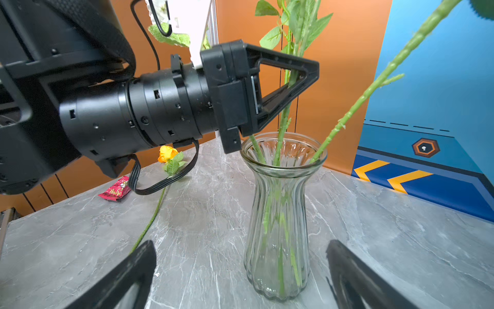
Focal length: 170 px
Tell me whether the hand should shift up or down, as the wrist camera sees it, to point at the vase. Shift down.
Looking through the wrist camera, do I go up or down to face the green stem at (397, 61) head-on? Move the hand up.
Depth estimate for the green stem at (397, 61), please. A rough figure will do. The green stem at (397, 61) sits about 5 inches away.
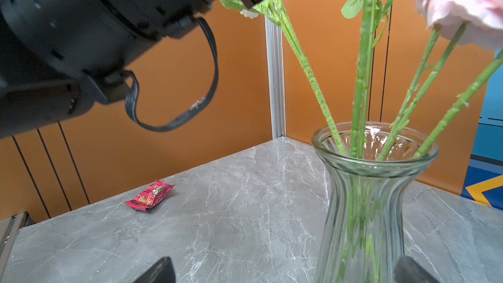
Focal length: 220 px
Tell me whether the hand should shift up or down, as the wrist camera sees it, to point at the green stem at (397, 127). Shift up.
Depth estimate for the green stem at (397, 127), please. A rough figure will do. The green stem at (397, 127) sits about 7 inches away.
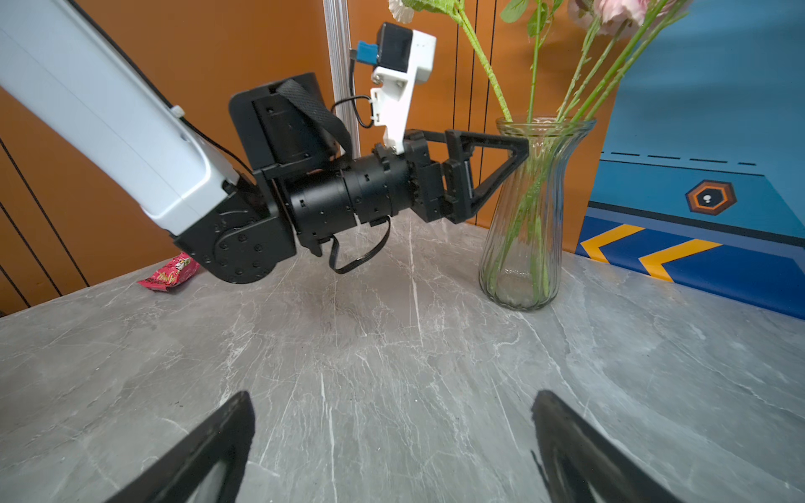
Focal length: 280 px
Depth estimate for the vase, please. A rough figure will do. The vase sits about 14 inches away.
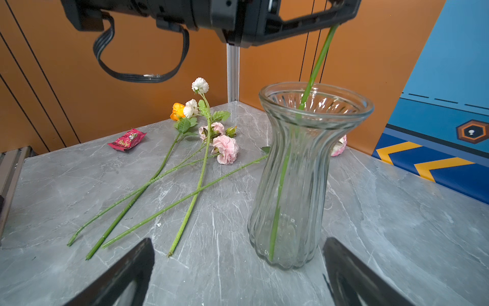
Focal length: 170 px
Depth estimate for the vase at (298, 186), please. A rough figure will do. The vase sits about 7 inches away.
